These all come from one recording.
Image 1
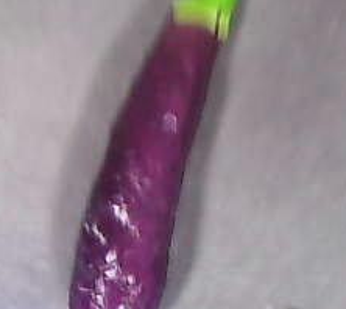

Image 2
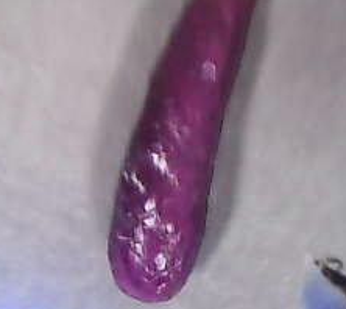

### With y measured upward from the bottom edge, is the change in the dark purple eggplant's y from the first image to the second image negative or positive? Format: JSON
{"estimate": "positive"}

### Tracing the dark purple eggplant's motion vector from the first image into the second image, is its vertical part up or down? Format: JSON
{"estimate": "up"}

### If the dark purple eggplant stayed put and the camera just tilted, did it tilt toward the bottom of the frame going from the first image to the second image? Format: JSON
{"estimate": "yes"}

